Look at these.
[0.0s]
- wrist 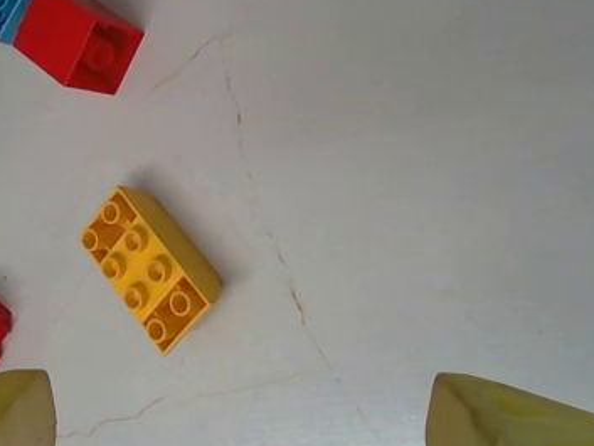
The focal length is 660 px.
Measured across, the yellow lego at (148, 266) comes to 1.4 in.
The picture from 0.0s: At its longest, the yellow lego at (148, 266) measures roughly 2.4 in.
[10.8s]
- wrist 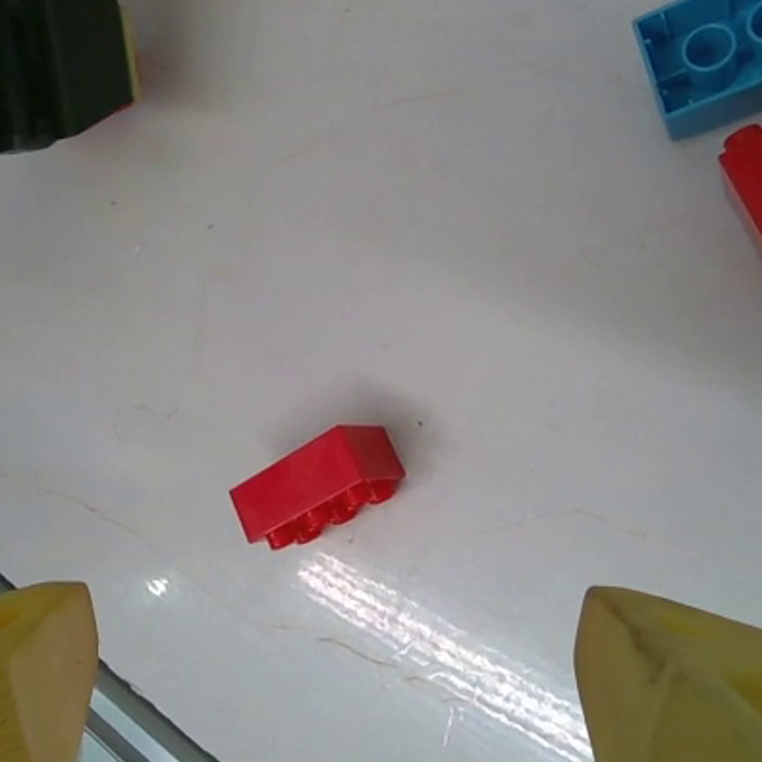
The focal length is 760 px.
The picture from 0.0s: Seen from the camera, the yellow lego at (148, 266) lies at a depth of 10.2 in.
